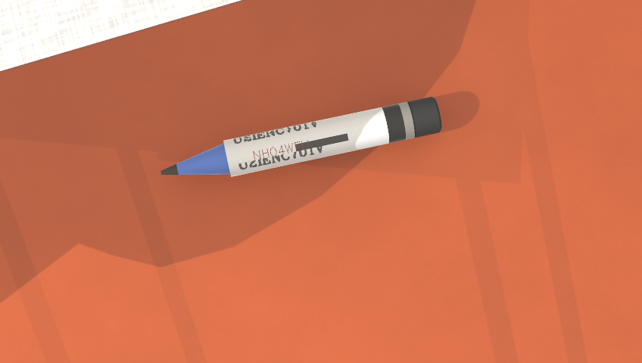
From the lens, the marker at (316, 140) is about 56.0cm away.
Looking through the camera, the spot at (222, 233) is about 56.6cm away.
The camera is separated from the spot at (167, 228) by 56.6cm.
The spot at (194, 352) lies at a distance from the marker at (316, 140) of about 10.9cm.
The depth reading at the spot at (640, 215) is 56.8cm.
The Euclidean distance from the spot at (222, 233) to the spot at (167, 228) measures 2.5cm.
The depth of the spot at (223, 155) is 55.9cm.
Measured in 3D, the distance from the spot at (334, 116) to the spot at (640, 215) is 14.8cm.
